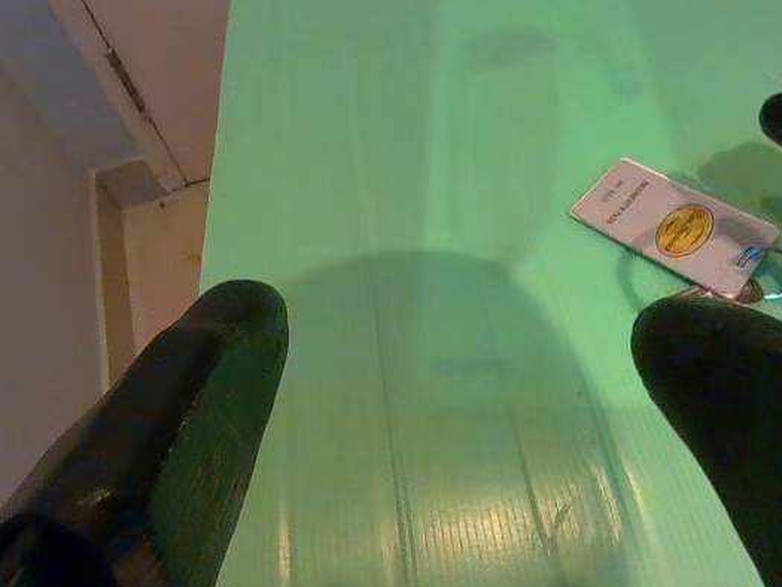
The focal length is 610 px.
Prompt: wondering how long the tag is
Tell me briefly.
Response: Roughly 80 mm.

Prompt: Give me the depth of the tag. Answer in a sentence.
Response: It's roughly 279 mm from the lens.

